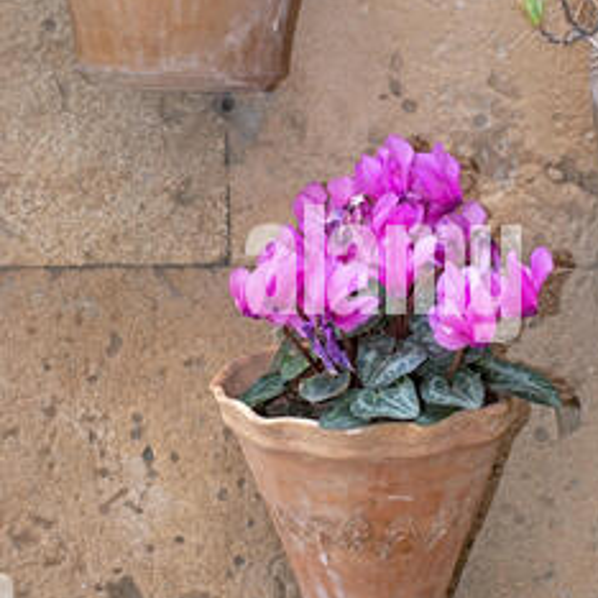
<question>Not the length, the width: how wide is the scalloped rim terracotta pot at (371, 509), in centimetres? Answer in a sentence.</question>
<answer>The scalloped rim terracotta pot at (371, 509) measures 19.8 cm across.</answer>
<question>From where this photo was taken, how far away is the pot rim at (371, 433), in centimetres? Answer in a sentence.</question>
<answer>Measured from the camera, the pot rim at (371, 433) is 105.9 cm away.</answer>
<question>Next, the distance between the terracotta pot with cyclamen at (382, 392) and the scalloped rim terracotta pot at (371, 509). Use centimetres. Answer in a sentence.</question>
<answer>The distance from the terracotta pot with cyclamen at (382, 392) to the scalloped rim terracotta pot at (371, 509) is 7.8 cm.</answer>
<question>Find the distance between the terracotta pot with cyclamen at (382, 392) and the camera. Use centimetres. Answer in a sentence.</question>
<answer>Relative to the camera, the terracotta pot with cyclamen at (382, 392) sits at a depth of 107.5 cm.</answer>
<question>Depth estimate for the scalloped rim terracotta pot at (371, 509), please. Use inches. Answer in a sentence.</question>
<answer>The scalloped rim terracotta pot at (371, 509) sits 43.1 in from the camera.</answer>
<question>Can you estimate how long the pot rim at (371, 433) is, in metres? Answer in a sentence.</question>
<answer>The real-world length of the pot rim at (371, 433) comes to approximately 0.182 m.</answer>
